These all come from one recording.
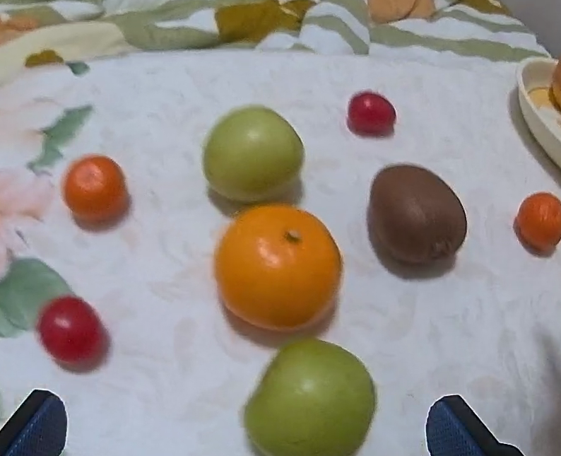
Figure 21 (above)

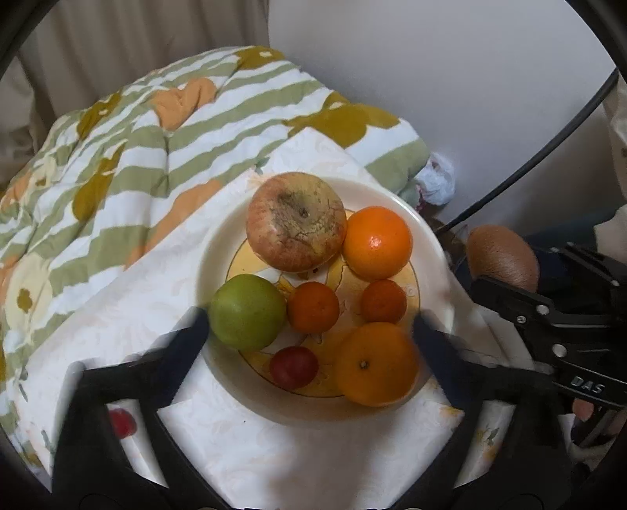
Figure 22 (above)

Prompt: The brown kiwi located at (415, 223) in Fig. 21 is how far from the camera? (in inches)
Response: 8.3 inches

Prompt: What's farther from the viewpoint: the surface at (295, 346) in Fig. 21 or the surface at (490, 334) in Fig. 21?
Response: the surface at (490, 334) in Fig. 21

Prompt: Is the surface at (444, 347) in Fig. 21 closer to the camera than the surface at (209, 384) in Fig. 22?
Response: no

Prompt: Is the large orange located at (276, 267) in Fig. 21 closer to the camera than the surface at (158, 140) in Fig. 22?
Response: yes

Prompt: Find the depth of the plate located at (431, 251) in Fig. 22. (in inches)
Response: 7.3 inches

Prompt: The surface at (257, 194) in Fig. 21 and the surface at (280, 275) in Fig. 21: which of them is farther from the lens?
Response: the surface at (257, 194) in Fig. 21

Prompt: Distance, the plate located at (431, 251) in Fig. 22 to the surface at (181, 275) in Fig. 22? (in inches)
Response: 8.5 inches

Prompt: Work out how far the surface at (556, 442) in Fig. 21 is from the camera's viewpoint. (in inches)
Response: 7.0 inches

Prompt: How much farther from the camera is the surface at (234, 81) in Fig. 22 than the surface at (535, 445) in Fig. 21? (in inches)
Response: 16.7 inches

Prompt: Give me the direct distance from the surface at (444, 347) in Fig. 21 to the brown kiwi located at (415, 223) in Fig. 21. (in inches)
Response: 2.6 inches

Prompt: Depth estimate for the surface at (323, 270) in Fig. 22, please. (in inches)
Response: 7.7 inches

